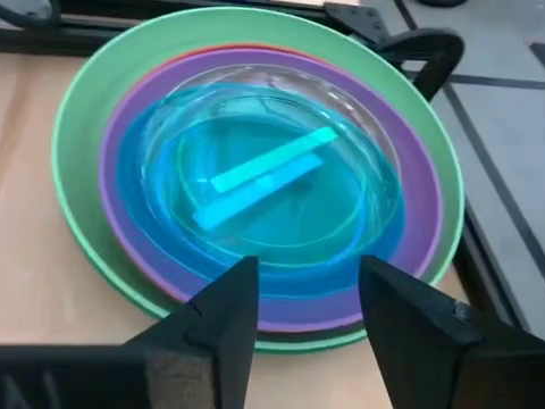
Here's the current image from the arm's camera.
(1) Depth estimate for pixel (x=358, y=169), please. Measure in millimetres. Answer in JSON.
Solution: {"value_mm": 233}
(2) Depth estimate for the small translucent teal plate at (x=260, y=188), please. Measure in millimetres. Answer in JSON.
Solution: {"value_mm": 213}
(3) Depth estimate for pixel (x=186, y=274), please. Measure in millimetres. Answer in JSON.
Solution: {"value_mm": 170}
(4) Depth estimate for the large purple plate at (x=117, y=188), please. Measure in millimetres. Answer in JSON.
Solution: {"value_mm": 184}
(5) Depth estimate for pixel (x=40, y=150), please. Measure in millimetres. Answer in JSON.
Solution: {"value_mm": 241}
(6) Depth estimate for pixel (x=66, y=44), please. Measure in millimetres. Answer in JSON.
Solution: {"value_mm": 278}
